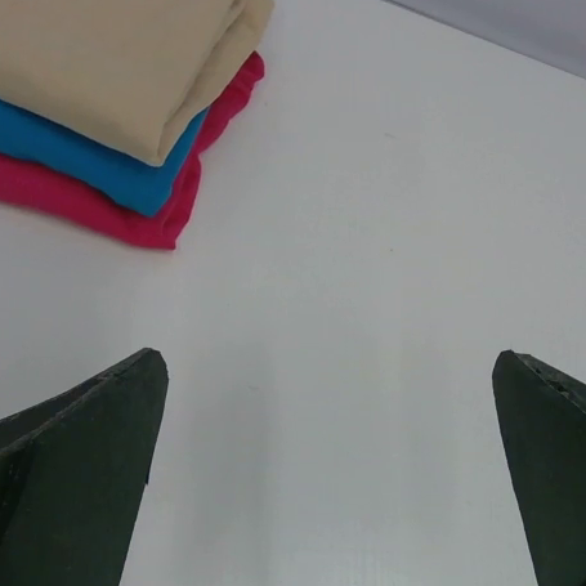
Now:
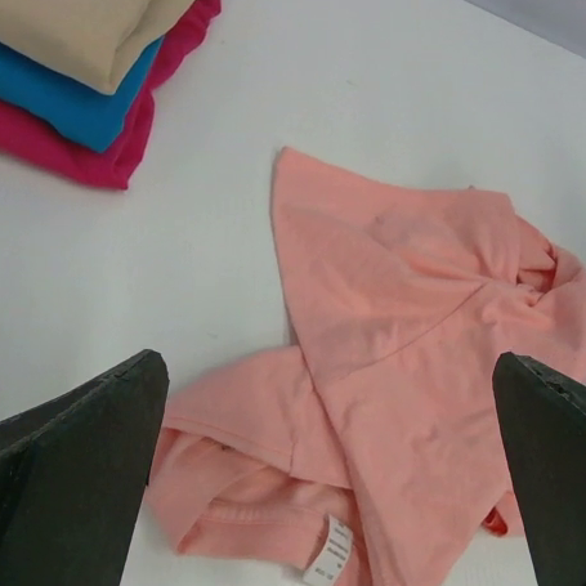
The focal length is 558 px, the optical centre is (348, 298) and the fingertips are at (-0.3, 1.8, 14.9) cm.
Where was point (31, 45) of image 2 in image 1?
[89, 127]
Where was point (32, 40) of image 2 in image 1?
[90, 122]
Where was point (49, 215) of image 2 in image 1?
[103, 275]
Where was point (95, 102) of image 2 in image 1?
[145, 173]
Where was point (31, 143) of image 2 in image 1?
[88, 211]
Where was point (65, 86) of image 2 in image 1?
[118, 161]
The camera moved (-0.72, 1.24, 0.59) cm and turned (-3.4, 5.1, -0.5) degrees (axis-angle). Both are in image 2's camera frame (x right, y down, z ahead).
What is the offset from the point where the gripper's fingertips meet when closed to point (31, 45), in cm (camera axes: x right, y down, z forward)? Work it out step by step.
Same point in image 1: (89, 127)
Lens distortion: small
Corrected for the turn = (89, 127) rotated by (3.4, -5.1, 0.5) degrees = (21, 78)
Shift in y = 78 − 45 = 33 px
Pixels from centre = 78 − 298 = -220 px
Depth = (focal length × move down − pixels from centre × move ahead) / shift = (558 × 1.24 − (-220) × 0.59) / 33 = (691.92 − (-129.8)) / 33 = 821.72 / 33 = 24.9 cm
Right of the camera ≈ -14.4 cm
Down from the camera ≈ -11.4 cm
From the fingertips = (right, down, depth) − fingertips = (-14.4, -11.4, 24.9) − (-0.3, 1.8, 14.9) = (-14.1, -13.2, 10.0) cm
Between the fingers? no
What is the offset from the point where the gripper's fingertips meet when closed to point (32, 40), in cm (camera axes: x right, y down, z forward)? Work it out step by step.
Same point in image 1: (90, 122)
Lens distortion: small
Corrected for the turn = (90, 122) rotated by (3.4, -5.1, 0.5) degrees = (22, 73)
Shift in y = 73 − 40 = 33 px
Pixels from centre = 73 − 298 = -225 px
Depth = (focal length × move down − pixels from centre × move ahead) / shift = (558 × 1.24 − (-225) × 0.59) / 33 = (691.92 − (-132.75)) / 33 = 824.67 / 33 = 25.0 cm
Right of the camera ≈ -14.4 cm
Down from the camera ≈ -11.7 cm
From the fingertips = (right, down, depth) − fingertips = (-14.4, -11.7, 25.0) − (-0.3, 1.8, 14.9) = (-14.1, -13.5, 10.1) cm
Between the fingers? no
